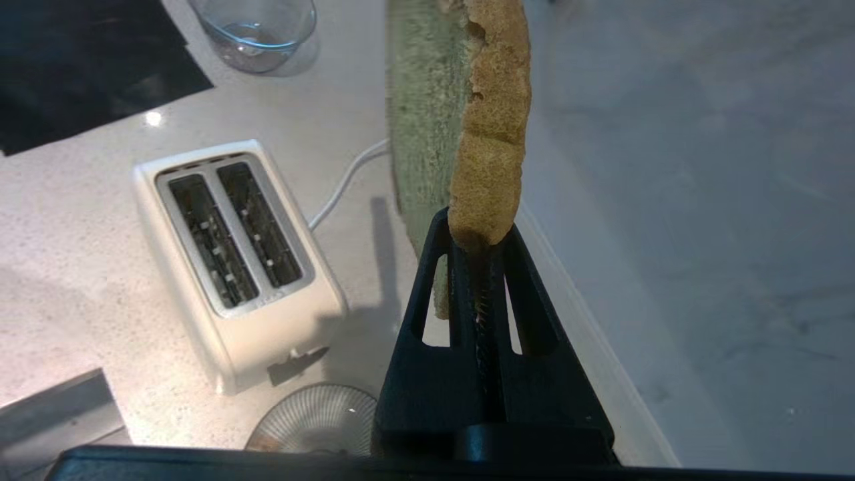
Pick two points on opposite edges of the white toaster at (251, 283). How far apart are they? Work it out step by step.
True size ≈ 21.6 cm
Edge pixels: (194, 151), (287, 364)
Size in the image = √((287 - 194)² + (364 - 151)²) = 232 px
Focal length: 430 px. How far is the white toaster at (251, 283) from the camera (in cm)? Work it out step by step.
Depth = focal length × true size / size in the image = 430 × 21.6 / 232 = 40.0 cm
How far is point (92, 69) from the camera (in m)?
0.55
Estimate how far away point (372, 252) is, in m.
0.63
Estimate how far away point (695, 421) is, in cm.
62.5
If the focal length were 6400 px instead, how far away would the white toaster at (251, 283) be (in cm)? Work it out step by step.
Depth = focal length × true size / size in the image = 6400 × 21.6 / 232 = 595.9 cm
